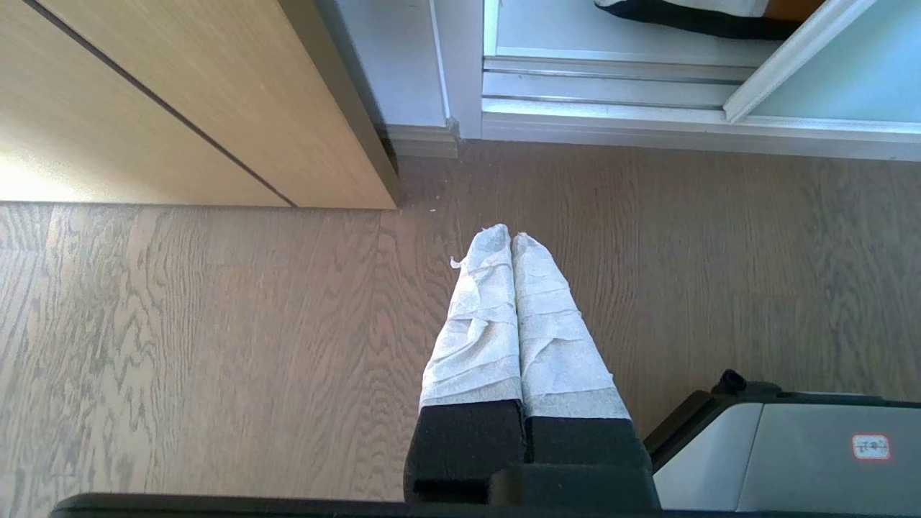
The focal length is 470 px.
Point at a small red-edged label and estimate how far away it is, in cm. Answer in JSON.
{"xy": [871, 447], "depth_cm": 41.8}
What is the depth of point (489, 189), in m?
0.74
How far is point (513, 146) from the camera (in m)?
0.75
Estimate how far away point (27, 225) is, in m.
0.74
